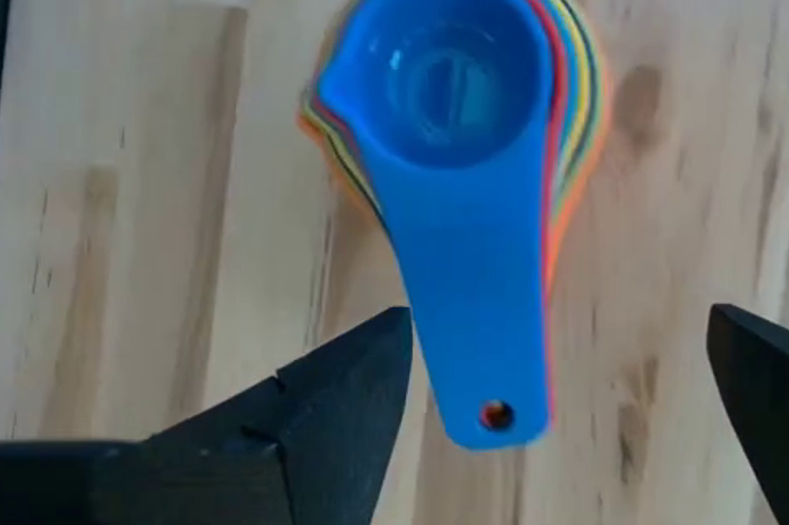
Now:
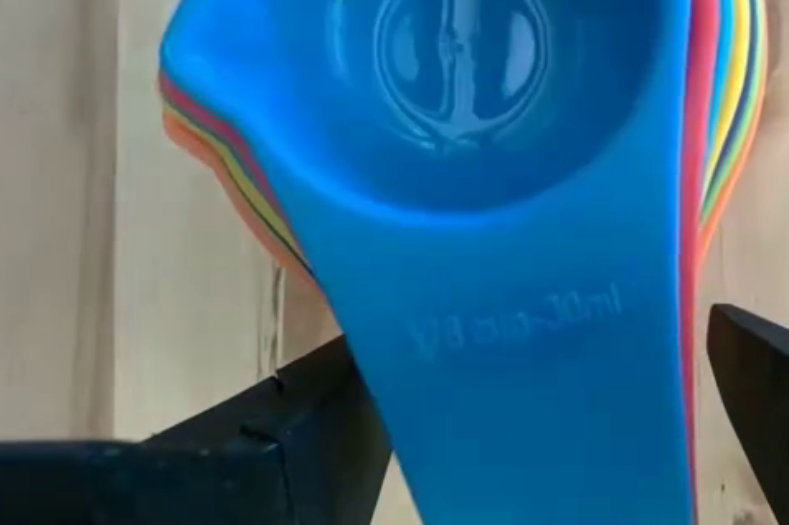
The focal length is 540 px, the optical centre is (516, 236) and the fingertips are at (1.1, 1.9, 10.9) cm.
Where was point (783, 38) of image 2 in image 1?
[660, 96]
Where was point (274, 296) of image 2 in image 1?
[323, 264]
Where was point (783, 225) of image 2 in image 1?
[657, 213]
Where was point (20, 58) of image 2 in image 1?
[176, 79]
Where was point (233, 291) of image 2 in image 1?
[297, 257]
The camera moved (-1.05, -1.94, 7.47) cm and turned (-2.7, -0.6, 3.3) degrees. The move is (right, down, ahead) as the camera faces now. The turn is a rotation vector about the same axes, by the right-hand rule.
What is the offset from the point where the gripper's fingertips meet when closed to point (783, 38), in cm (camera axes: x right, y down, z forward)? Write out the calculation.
Match in image 1: (660, 96)
Lens distortion: small
Without the rotation = (660, 96) rotated by (2.7, 0.6, -3.3) degrees = (659, 60)
Disparity in x = 659 − 783 = -124 px
Pixels from centre = 659 − 516 = 143 px
Depth = (focal length × move right − pixels from centre × move ahead) / disparity = (540 × (-1.05) − 143 × 7.47) / (-124) = (-567 − 1068.21) / (-124) = -1635.21 / (-124) = 13.2 cm
Right of the camera = (x − centre x) × depth / focal length = (783 − 516) × 13.2 / 540 = 6.5 cm
Down from the camera = (y − centre y) × depth / focal length = (38 − 236) × 13.2 / 540 = -4.8 cm
Offset = (right, down, depth) − fingertips = (6.5, -4.8, 13.2) − (1.1, 1.9, 10.9) = (5.4, -6.7, 2.3) cm
Between the fingers? no
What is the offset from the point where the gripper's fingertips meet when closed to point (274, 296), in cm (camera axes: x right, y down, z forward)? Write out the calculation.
Match in image 1: (323, 264)
Lens distortion: small
Without the rotation = (323, 264) rotated by (2.7, 0.6, -3.3) degrees = (331, 249)
Disparity in x = 331 − 274 = 57 px
Pixels from centre = 331 − 516 = -185 px
Depth = (focal length × move right − pixels from centre × move ahead) / disparity = (540 × (-1.05) − (-185) × 7.47) / 57 = (-567 − (-1381.95)) / 57 = 814.95 / 57 = 14.3 cm
Right of the camera = (x − centre x) × depth / focal length = (274 − 516) × 14.3 / 540 = -6.4 cm
Down from the camera = (y − centre y) × depth / focal length = (296 − 236) × 14.3 / 540 = 1.6 cm
Offset = (right, down, depth) − fingertips = (-6.4, 1.6, 14.3) − (1.1, 1.9, 10.9) = (-7.5, -0.3, 3.4) cm
Between the fingers? no
